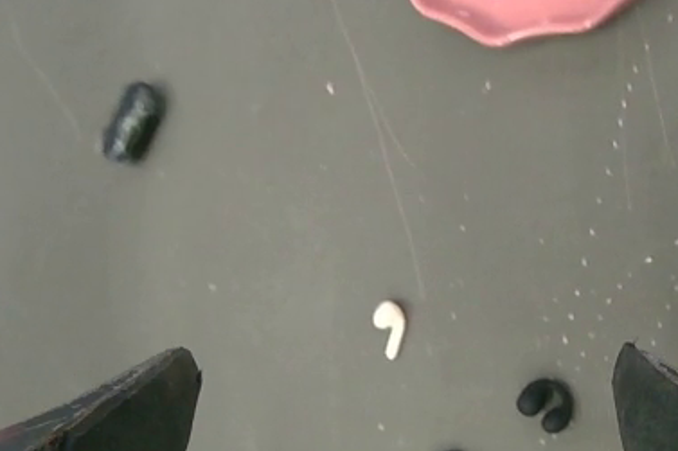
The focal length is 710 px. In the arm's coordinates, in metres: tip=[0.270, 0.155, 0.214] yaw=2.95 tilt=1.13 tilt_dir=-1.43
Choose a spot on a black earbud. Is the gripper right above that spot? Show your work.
Black earbud: pixel (540, 396)
Where the gripper would land: (663, 370)
Error right in the picture ≈ -0.058 m
Error up in the picture ≈ -0.012 m
Picture right, in the arm's axes = (cos(yaw), sin(yaw)) = (cos(2.95), sin(2.95)) = (-0.982, 0.190)
Picture up, in the arm's axes = (-sin(yaw), cos(yaw)) = (-0.190, -0.982)
Move = error right · picture right + error up · picture up = -0.058 · (-0.982, 0.190) + (-0.012) · (-0.190, -0.982) = (0.059, 0.001) m
Goal = tip + move = (0.270, 0.155) + (0.059, 0.001) = (0.329, 0.156) m
Length of the move = √(0.059² + 0.001²) = 0.059 m
Lined up (within 0.02 m)? 0.059 ≥ 0.02, so no
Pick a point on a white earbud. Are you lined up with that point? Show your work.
White earbud: pixel (389, 317)
Where the gripper would land: (663, 370)
Error right in the picture ≈ -0.148 m
Error up in the picture ≈ 0.030 m
Picture right, in the arm's axes = (cos(yaw), sin(yaw)) = (cos(2.95), sin(2.95)) = (-0.982, 0.190)
Picture up, in the arm's axes = (-sin(yaw), cos(yaw)) = (-0.190, -0.982)
Move = error right · picture right + error up · picture up = -0.148 · (-0.982, 0.190) + 0.030 · (-0.190, -0.982) = (0.140, -0.058) m
Goal = tip + move = (0.270, 0.155) + (0.140, -0.058) = (0.410, 0.097) m
Length of the move = √(0.140² + (-0.058)²) = 0.152 m
Lined up (within 0.02 m)? 0.152 ≥ 0.02, so no
